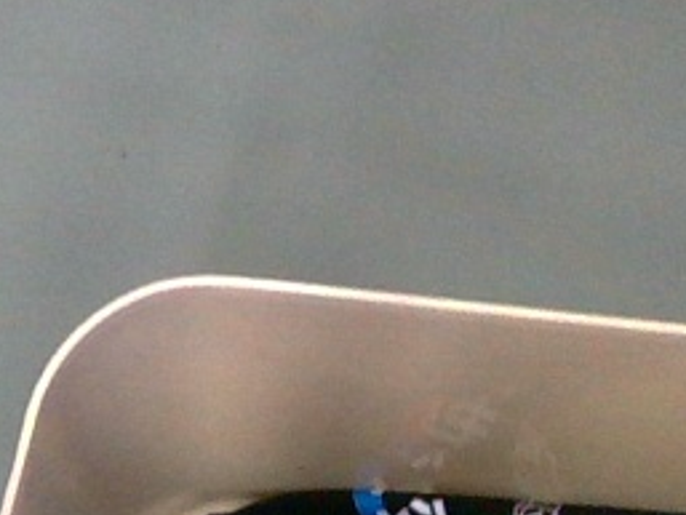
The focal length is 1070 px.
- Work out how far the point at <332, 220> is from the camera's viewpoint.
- 62.9 centimeters.
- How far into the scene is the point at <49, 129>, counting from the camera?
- 64.1 centimeters.
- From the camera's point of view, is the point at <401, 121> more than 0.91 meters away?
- No.
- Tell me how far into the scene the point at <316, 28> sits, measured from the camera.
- 69.4 centimeters.
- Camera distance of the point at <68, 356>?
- 31.5 centimeters.
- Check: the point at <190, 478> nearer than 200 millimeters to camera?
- No.
